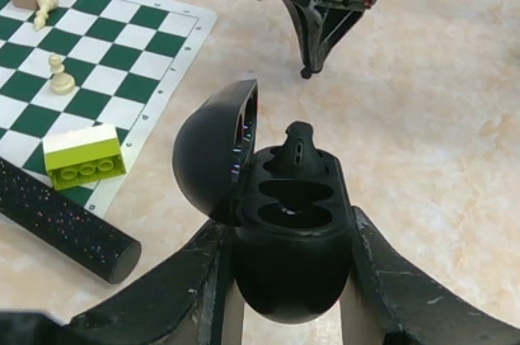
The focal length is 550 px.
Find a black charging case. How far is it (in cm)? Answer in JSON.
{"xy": [293, 283], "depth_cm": 10.3}
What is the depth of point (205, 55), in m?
0.617
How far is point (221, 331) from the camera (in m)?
0.092
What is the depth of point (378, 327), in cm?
7.3
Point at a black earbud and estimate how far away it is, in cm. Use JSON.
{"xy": [296, 145], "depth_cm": 13.3}
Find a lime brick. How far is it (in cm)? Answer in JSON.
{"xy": [83, 154], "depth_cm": 48.1}
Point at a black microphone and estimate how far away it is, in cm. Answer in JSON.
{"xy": [20, 201], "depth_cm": 44.3}
